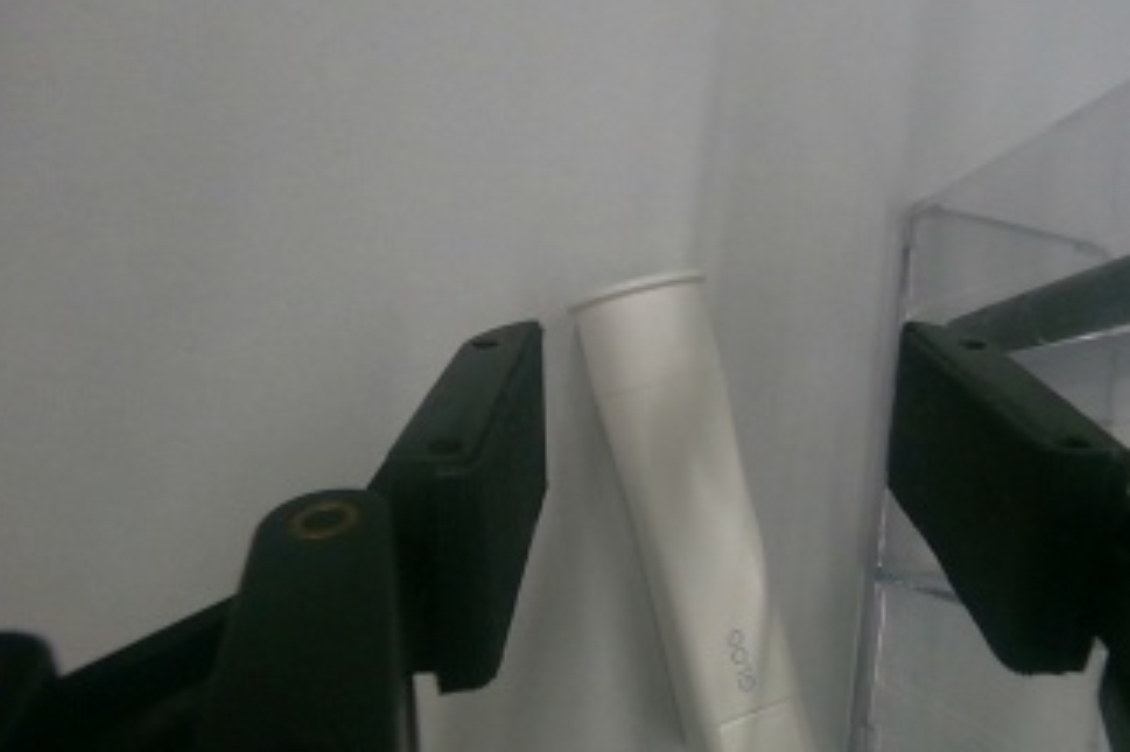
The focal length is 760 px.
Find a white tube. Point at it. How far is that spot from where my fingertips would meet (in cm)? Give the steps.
Where the fingertips would meet: at (696, 390), depth ≈ 11.2 cm
White tube: at (645, 323), depth ≈ 12.9 cm
Forward = object depth - fingertip depth = 12.9 - 11.2 = 1.7 cm
Right of the fingertips ≈ -0.7 cm
Down from the fingertips ≈ -1.0 cm
Straight-line distance = √(forward² + right² + down²) = √(1.7² + (-0.7)² + (-1.0)²) = 2.1 cm
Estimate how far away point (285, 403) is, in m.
0.139
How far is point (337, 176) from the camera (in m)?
0.146
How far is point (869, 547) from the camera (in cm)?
16.0
